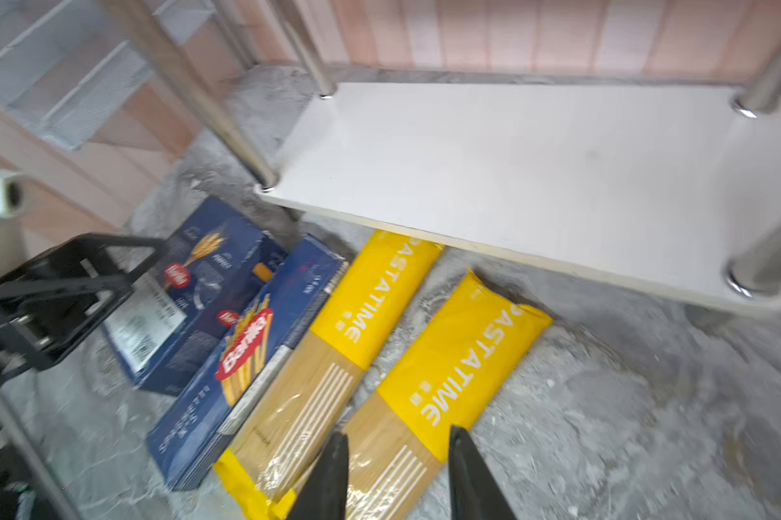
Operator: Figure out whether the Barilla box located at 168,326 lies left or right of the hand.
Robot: Left
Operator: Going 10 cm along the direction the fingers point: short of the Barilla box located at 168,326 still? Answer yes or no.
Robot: Yes
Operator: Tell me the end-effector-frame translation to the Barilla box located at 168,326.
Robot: 24.9 cm to the left, 12.1 cm down and 21.8 cm forward
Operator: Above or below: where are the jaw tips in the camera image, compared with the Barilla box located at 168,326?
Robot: Below
